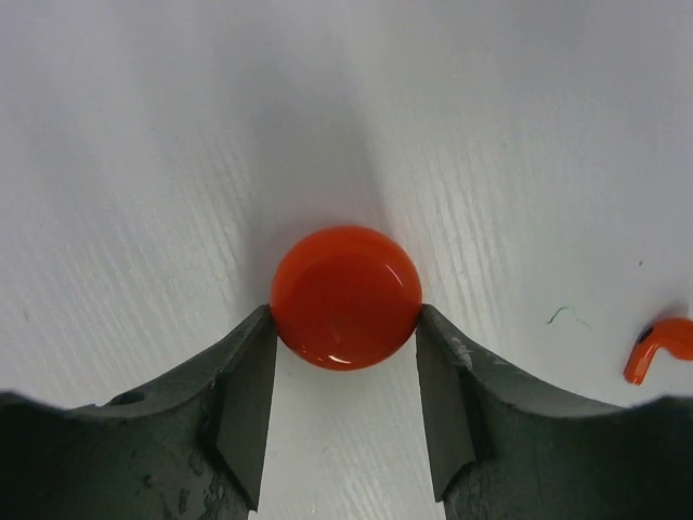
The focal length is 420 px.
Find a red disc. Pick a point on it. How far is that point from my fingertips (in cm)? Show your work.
Where the fingertips would meet: at (346, 313), depth ≈ 14.9 cm
Red disc: at (344, 298), depth ≈ 12.7 cm
Ahead = object depth - fingertip depth = 12.7 - 14.9 = -2.2 cm
Right of the fingertips ≈ 0.0 cm
Down from the fingertips ≈ -0.7 cm
Straight-line distance = sqrt(ahead^2 + right^2 + down^2) = sqrt((-2.2)^2 + 0.0^2 + (-0.7)^2) = 2.3 cm
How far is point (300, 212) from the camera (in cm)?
13.7
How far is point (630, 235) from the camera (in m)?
0.144
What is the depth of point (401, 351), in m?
0.156
